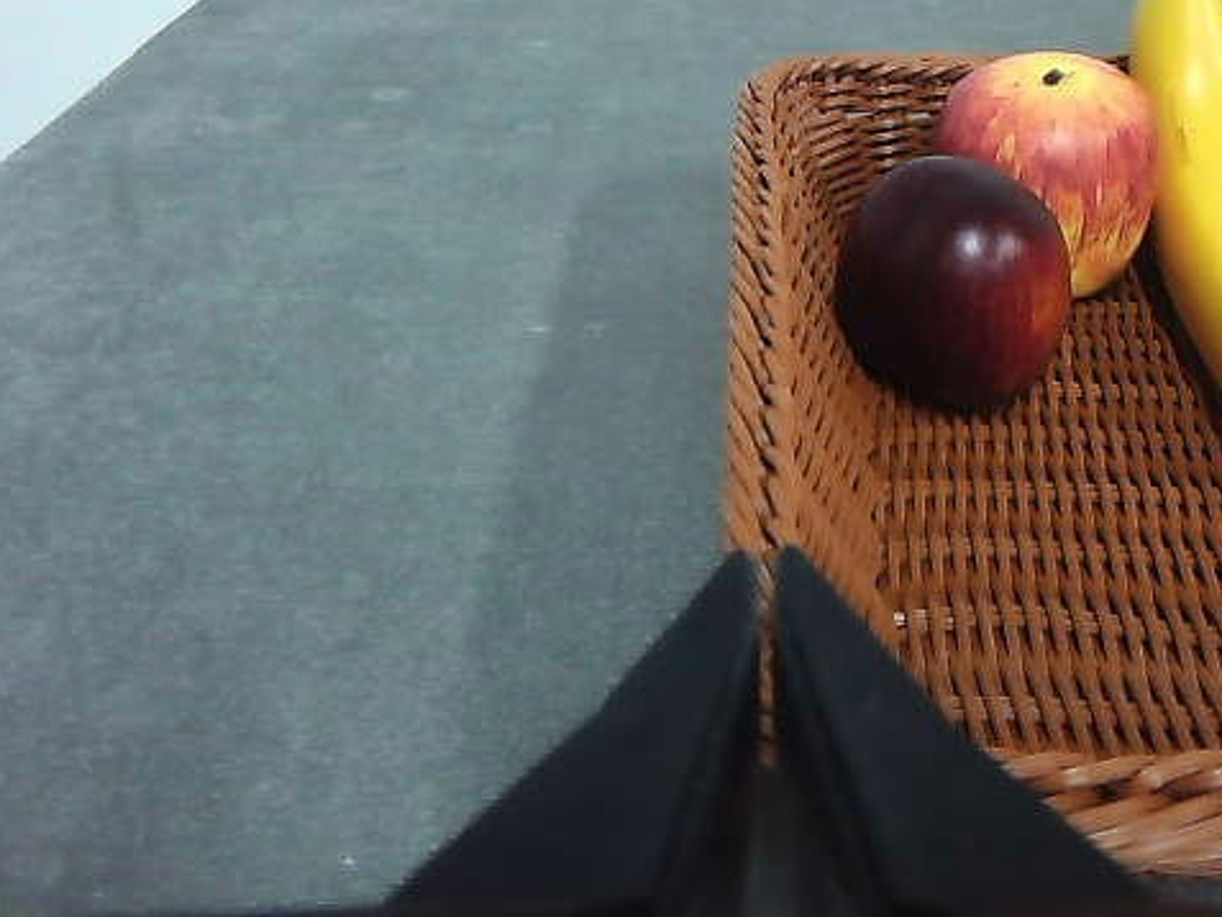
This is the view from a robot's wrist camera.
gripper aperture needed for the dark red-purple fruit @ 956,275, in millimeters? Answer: 64 millimeters
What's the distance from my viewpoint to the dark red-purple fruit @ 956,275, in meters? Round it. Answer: 0.30 meters
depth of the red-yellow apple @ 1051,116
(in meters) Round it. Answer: 0.34 meters
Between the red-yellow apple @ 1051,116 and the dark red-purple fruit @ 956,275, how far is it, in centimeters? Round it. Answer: 7 centimeters
